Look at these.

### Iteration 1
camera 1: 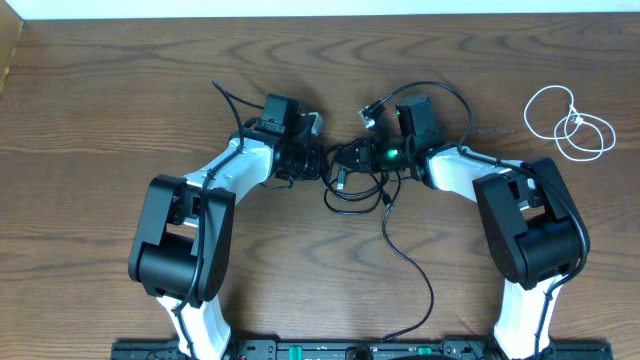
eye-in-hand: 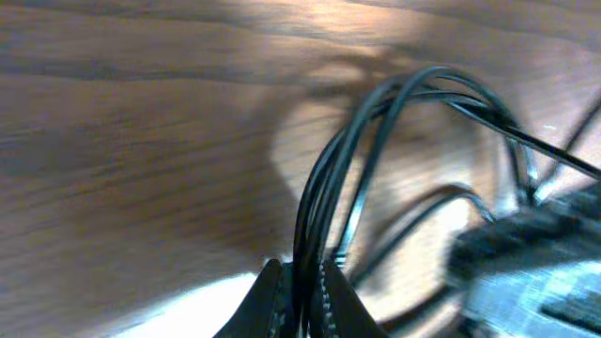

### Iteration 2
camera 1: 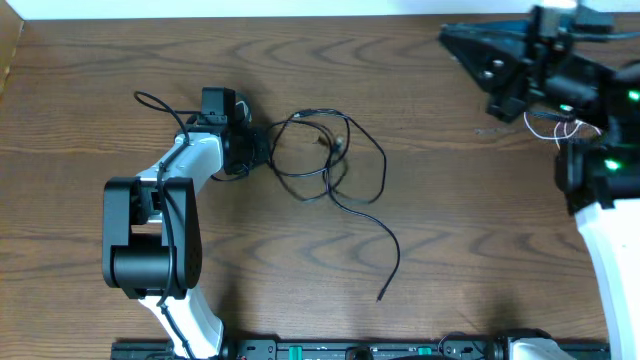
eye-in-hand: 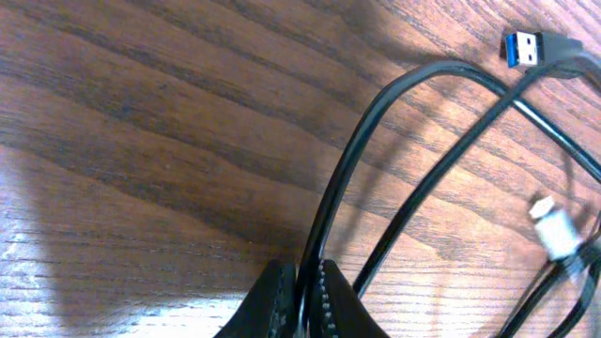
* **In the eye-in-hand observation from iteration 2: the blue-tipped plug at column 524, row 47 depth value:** 115 mm
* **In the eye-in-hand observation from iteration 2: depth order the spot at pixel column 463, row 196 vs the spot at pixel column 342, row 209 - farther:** the spot at pixel column 463, row 196
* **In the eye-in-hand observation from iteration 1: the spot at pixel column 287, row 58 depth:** 94 mm
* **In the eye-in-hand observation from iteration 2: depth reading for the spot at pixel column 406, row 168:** 109 mm
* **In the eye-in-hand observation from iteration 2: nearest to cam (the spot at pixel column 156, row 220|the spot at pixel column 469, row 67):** the spot at pixel column 156, row 220
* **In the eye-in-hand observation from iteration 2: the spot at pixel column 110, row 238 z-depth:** 77 mm
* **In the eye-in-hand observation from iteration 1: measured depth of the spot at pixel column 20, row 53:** 66 mm
